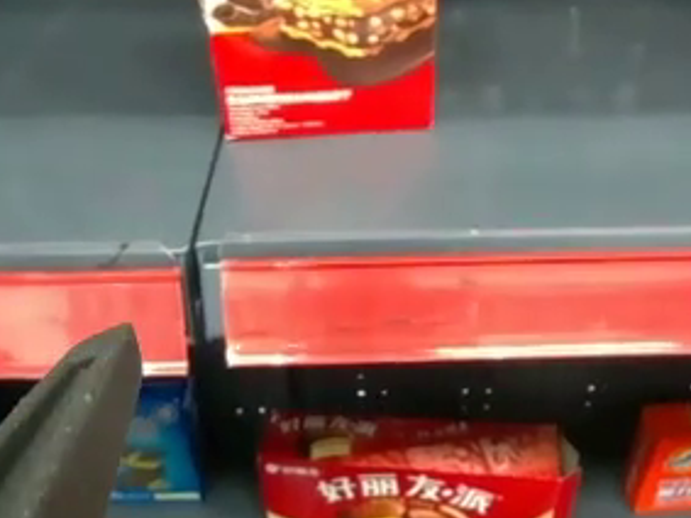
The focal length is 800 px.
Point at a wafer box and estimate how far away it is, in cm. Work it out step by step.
Location: (316, 3)
Opposite edges: (208, 39), (433, 39)
Size in the image = 433 - 208 = 225 px
Actual size ≈ 9.5 cm
Distance from the camera = focal length × actual size / size in the image = 800 × 9.5 / 225 = 33.8 cm
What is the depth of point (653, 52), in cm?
43.0
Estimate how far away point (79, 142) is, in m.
0.364
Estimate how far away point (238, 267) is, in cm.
29.8
